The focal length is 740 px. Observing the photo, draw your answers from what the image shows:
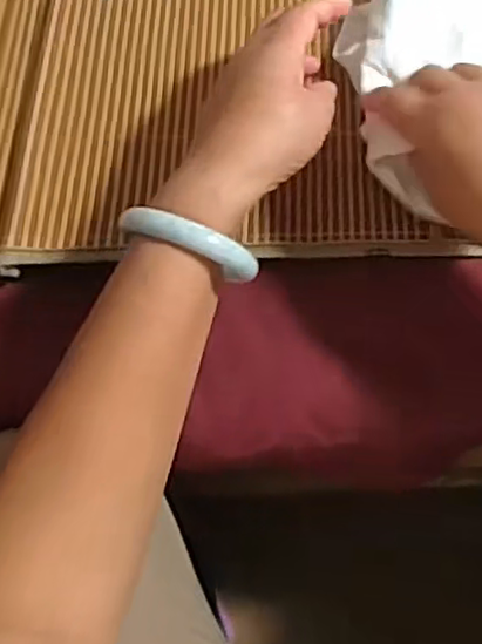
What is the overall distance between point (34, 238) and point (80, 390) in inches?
5.16

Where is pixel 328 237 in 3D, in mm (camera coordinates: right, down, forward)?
(53, -52, 451)

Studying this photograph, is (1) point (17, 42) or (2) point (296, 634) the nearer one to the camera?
(1) point (17, 42)

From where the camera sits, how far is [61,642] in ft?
1.176

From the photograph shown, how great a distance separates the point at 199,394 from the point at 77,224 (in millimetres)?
127

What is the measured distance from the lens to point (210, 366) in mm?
458

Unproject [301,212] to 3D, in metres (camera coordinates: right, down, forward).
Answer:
(0.037, -0.068, 0.457)

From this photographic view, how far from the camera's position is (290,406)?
449mm

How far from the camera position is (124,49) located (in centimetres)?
50.3

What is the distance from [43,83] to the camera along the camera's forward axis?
19.50 inches

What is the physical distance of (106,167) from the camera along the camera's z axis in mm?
480

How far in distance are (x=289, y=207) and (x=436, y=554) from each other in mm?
453

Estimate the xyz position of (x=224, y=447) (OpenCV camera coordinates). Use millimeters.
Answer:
(-7, 67, 461)

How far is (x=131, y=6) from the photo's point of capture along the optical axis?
1.683ft

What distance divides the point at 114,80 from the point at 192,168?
162 millimetres

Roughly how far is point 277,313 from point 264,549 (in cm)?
39.1

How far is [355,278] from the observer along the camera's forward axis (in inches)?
18.46

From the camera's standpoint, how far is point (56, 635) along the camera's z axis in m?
0.358

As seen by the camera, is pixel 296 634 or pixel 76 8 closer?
pixel 76 8

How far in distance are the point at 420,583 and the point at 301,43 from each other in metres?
0.564
